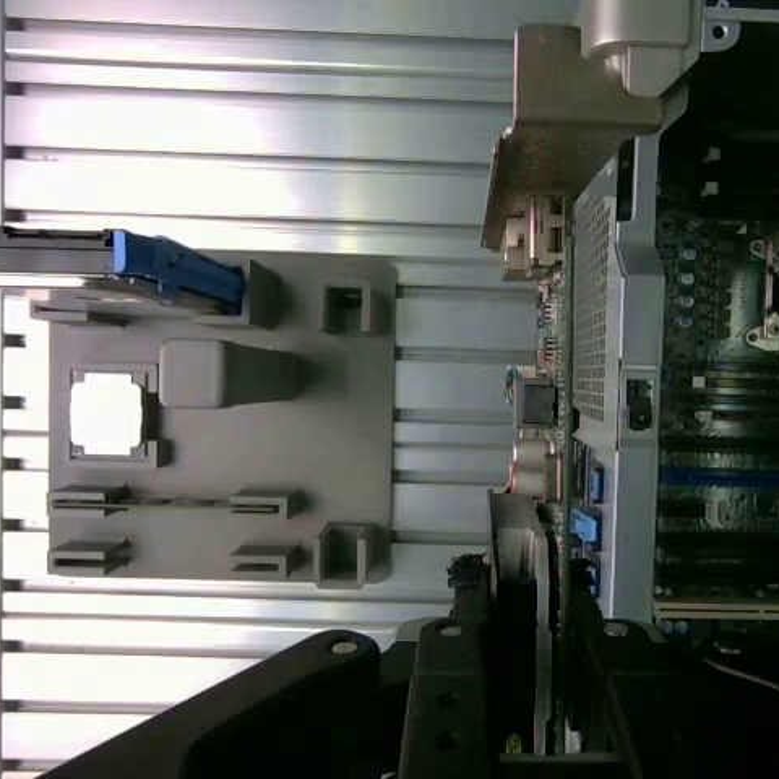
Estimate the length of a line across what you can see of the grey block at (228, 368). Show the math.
Real size ~ 2.7 cm
Edge pixels: (228, 343), (228, 406)
Apparent size = 406 - 343 = 63 px
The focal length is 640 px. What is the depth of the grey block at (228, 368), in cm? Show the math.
Depth = focal length * real size / apparent size = 640 * 2.7 / 63 = 27.4 cm
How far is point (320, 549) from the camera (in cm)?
37.1
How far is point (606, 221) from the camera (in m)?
0.276
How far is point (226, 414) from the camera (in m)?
0.405
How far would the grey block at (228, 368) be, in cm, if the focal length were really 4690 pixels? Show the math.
Depth = focal length * real size / apparent size = 4690 * 2.7 / 63 = 201.0 cm
